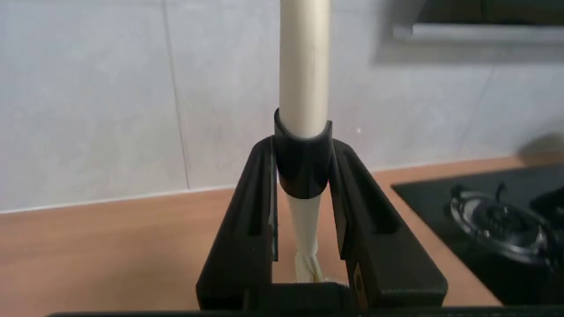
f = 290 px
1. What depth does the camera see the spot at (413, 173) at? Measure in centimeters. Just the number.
75.6
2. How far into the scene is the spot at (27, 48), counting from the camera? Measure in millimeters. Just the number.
458
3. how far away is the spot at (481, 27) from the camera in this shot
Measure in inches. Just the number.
22.0
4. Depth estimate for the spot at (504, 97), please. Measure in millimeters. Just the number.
785
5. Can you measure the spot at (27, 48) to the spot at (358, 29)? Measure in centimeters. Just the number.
59.2
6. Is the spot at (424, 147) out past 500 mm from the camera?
Yes.
